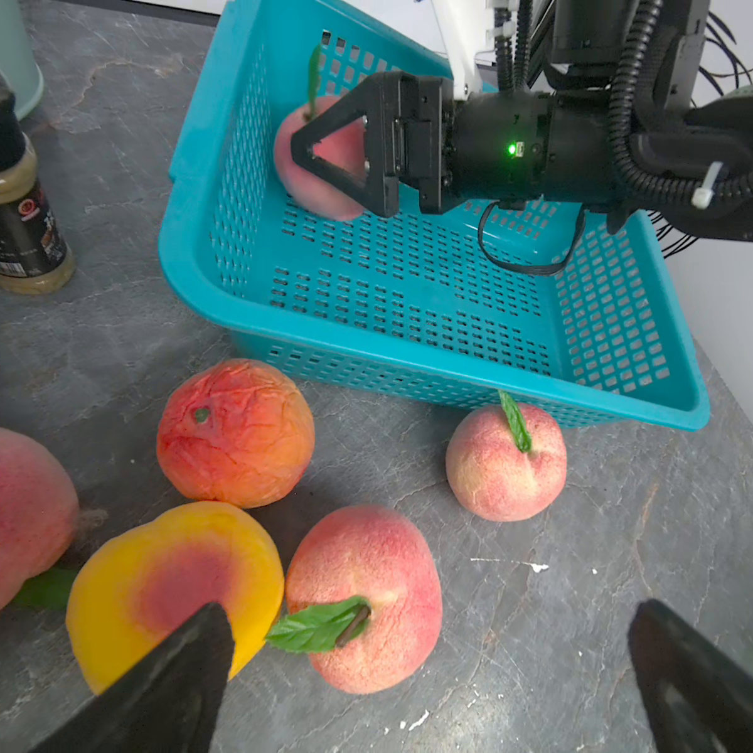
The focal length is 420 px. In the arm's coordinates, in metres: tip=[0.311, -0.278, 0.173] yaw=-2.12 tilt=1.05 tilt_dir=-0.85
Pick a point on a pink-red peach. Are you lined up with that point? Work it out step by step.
Pink-red peach: pixel (364, 553)
Going straight down, the gripper lands at: (307, 625)
Error right in the image ~ 0.017 m
Error up in the image ~ 0.027 m
Image right, in the arm's axes = (cos(yaw), sin(yaw)) = (cos(-2.12), sin(-2.12)) = (-0.522, -0.853)
Image up, in the arm's axes = (-sin(yaw), cos(yaw)) = (0.853, -0.522)
Move = error right * image right + error up * image up = 0.017 * (-0.522, -0.853) + 0.027 * (0.853, -0.522) = (0.014, -0.029) m
New position = tip + move = (0.311, -0.278) + (0.014, -0.029) = (0.325, -0.307) m
Length of the move = sqrt(0.014**2 + (-0.029)**2) = 0.032 m
Lined up (within 0.02 m)? 0.032 >= 0.02, so no
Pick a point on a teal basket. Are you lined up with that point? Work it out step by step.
Teal basket: pixel (376, 304)
Going straight down, the gripper lands at: (307, 625)
Error right in the image ~ 0.036 m
Error up in the image ~ 0.211 m
Image right, in the arm's axes = (cos(yaw), sin(yaw)) = (cos(-2.12), sin(-2.12)) = (-0.522, -0.853)
Image up, in the arm's axes = (-sin(yaw), cos(yaw)) = (0.853, -0.522)
Move = error right * image right + error up * image up = 0.036 * (-0.522, -0.853) + 0.211 * (0.853, -0.522) = (0.161, -0.141) m
New position = tip + move = (0.311, -0.278) + (0.161, -0.141) = (0.472, -0.419) m
Length of the move = sqrt(0.161**2 + (-0.141)**2) = 0.214 m
Lined up (within 0.02 m)? 0.214 >= 0.02, so no
